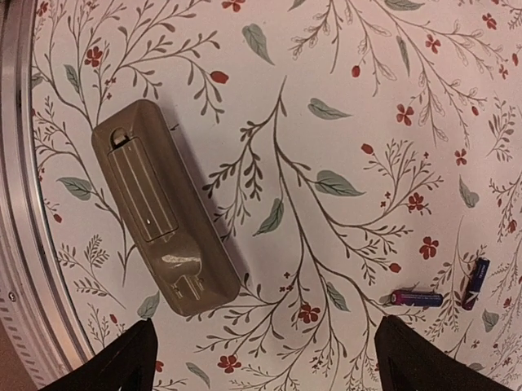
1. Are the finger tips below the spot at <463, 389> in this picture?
No.
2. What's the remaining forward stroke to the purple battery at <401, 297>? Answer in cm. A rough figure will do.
The purple battery at <401, 297>: 6 centimetres.
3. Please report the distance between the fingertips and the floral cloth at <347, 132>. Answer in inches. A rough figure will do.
It measures 5 inches.
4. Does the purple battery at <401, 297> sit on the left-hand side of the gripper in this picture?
no
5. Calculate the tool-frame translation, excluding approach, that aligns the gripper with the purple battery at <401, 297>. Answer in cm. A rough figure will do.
Go 9 centimetres right and 5 centimetres down.
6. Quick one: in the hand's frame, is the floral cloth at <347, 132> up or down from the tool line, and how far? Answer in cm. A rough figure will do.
It's 5 centimetres up.
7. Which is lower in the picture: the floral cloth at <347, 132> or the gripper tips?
In the picture, the gripper tips appear lower than the floral cloth at <347, 132>.
